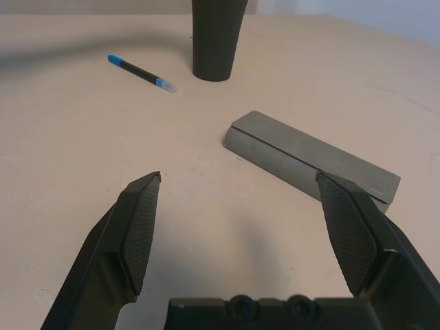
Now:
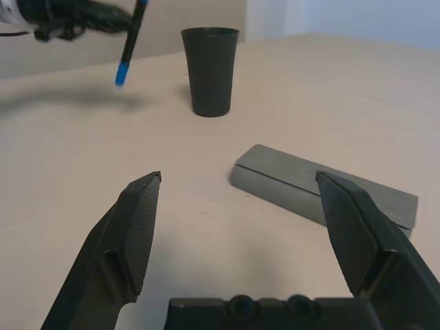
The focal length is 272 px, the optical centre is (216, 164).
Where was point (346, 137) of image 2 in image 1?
[341, 118]
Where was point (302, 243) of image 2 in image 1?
[286, 207]
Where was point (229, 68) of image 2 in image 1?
[236, 33]
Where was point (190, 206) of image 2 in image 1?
[182, 162]
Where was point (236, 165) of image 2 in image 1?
[232, 127]
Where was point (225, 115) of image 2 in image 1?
[225, 80]
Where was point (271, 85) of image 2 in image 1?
[275, 59]
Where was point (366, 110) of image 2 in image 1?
[365, 95]
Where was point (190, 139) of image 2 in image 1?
[188, 100]
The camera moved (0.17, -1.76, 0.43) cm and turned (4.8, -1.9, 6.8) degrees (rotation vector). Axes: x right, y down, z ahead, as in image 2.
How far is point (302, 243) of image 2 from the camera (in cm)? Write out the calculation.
In image 1: (286, 207)
Lens distortion: small
Without the rotation = (286, 207) rotated by (-4.8, 1.9, -6.8) degrees = (303, 222)
Shift in y = 222 - 243 = -21 px
Pixels from centre = 222 - 164 = 58 px
Depth = (focal length * move down - pixels from centre * move ahead) / shift = (272 * (-1.76) - 58 * 0.43) / (-21) = (-478.72 - 24.94) / (-21) = -503.66 / (-21) = 24.0 cm
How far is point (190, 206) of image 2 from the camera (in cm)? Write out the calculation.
In image 1: (182, 162)
Lens distortion: small
Without the rotation = (182, 162) rotated by (-4.8, 1.9, -6.8) degrees = (192, 188)
Shift in y = 188 - 206 = -18 px
Pixels from centre = 188 - 164 = 24 px
Depth = (focal length * move down - pixels from centre * move ahead) / shift = (272 * (-1.76) - 24 * 0.43) / (-18) = (-478.72 - 10.32) / (-18) = -489.04 / (-18) = 27.2 cm
